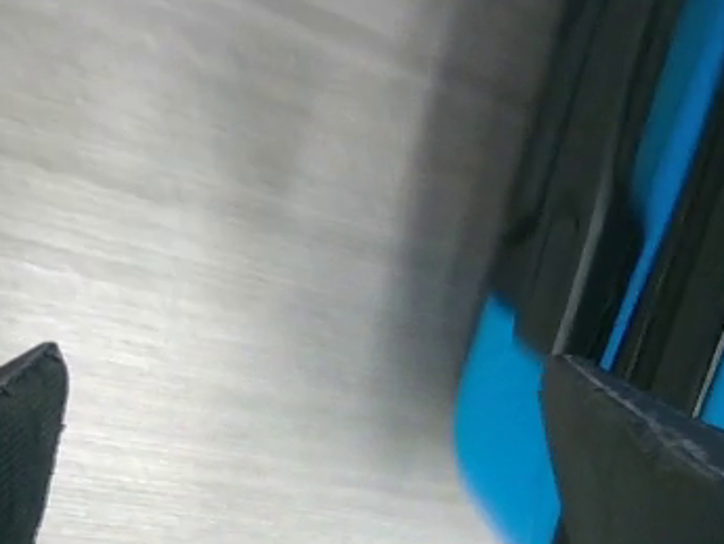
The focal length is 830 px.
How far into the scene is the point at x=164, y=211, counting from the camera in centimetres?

25.8cm

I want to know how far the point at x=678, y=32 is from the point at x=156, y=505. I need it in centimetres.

22.5cm

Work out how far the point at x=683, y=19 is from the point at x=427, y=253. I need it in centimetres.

12.9cm

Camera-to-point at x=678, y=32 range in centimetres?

19.0cm

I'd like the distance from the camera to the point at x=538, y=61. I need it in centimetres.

28.7cm

